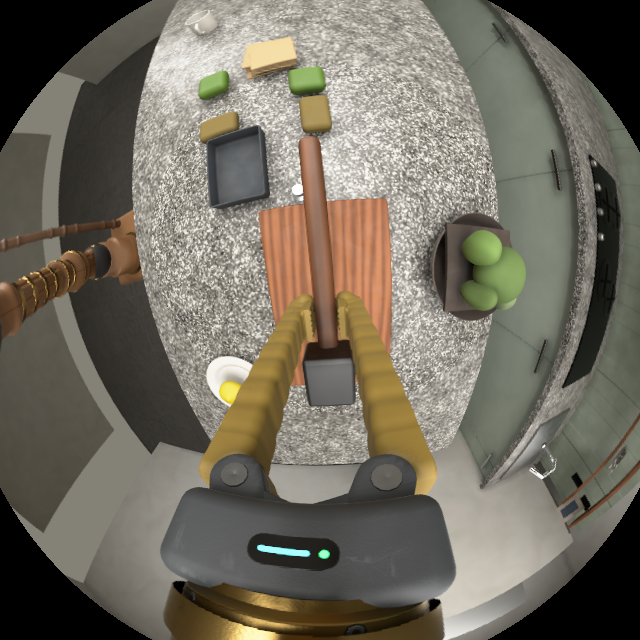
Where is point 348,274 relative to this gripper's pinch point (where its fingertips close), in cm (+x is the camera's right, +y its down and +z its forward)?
(6.4, -10.4, 29.2)

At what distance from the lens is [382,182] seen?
0.45 metres

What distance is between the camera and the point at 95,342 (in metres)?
1.88

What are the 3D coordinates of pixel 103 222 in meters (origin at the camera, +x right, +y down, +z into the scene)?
(-0.998, -0.450, 0.570)

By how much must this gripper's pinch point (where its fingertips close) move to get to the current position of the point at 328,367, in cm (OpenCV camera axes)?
(0.1, 5.3, -3.0)

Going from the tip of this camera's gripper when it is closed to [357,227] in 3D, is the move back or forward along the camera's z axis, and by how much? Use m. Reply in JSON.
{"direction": "forward", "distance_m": 0.248}

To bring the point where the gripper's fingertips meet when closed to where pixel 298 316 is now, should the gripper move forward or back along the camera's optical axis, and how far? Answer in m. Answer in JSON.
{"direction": "back", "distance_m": 0.043}

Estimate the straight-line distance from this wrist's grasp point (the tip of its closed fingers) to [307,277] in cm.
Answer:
31.7

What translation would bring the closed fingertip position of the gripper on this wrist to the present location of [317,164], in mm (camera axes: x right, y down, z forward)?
(-9, -136, -67)

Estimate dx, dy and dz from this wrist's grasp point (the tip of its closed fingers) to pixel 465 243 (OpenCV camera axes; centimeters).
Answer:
(29.8, -15.2, 13.3)

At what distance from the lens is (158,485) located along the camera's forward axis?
1.77m

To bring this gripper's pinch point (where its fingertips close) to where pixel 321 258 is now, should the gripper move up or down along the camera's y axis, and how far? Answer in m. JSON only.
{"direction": "up", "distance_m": 0.049}

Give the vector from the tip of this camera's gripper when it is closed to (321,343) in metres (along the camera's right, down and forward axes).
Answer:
(-0.005, 0.033, -0.008)

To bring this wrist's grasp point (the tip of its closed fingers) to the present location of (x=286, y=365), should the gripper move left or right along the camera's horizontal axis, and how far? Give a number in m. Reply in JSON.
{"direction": "left", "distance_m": 0.027}

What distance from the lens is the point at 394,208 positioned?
18.60 inches

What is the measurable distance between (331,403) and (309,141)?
265mm

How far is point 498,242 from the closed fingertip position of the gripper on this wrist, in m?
0.37

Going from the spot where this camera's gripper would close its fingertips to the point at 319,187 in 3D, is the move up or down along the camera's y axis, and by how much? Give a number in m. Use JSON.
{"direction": "up", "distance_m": 0.113}
